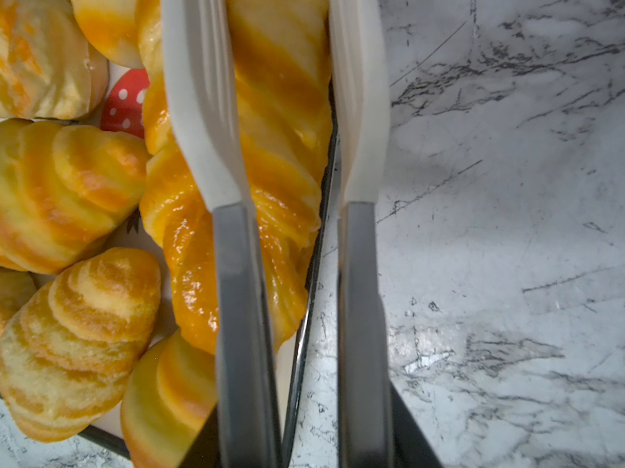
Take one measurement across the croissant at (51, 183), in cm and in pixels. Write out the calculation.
Physical size ≈ 7.4 cm
Opposite edges: (37, 272), (61, 124)
Apparent size = √((61 - 37)² + (272 - 124)²) = 150 px
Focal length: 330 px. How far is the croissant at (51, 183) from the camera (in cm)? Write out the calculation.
Distance = focal length × physical size / apparent size = 330 × 7.4 / 150 = 16.3 cm
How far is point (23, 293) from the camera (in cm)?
20.4
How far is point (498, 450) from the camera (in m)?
0.16
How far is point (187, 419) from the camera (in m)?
0.15
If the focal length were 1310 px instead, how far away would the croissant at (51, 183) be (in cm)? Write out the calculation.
Distance = focal length × physical size / apparent size = 1310 × 7.4 / 150 = 64.6 cm
